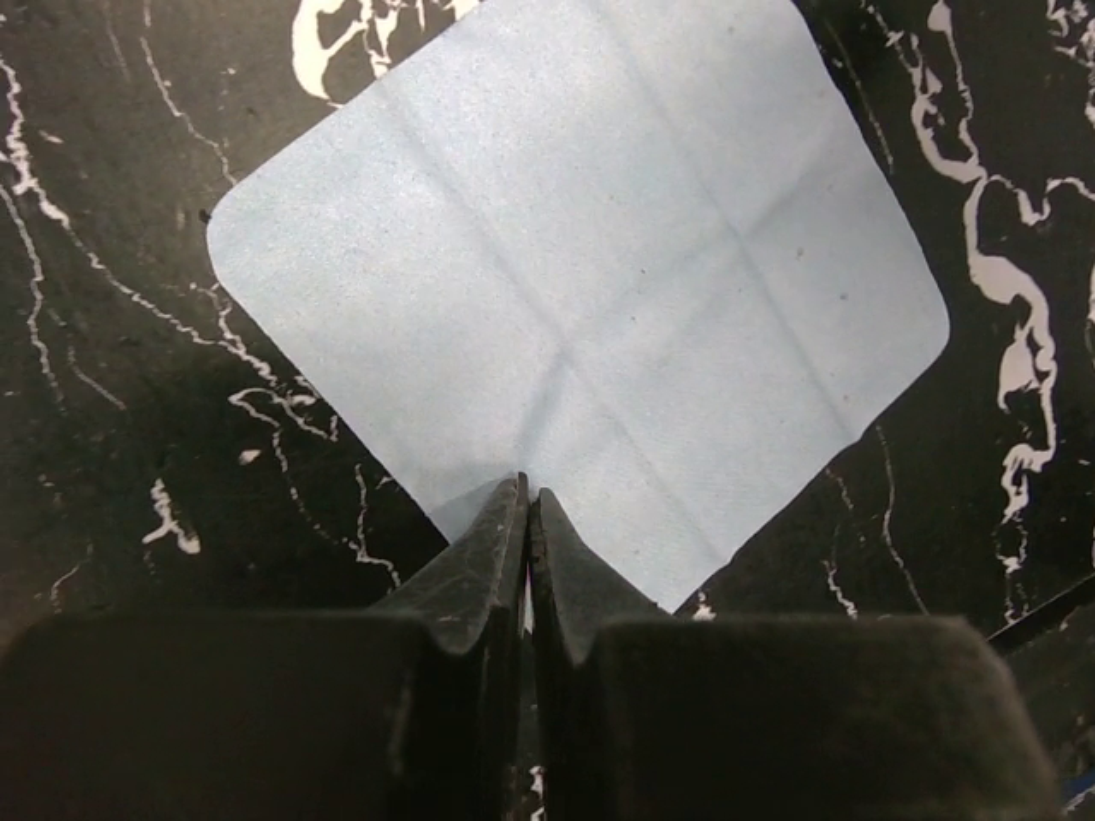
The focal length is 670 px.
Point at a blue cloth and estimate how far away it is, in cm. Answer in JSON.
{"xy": [582, 291], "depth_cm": 14.9}
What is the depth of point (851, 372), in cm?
17.3
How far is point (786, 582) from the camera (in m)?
0.18
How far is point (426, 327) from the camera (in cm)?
14.0
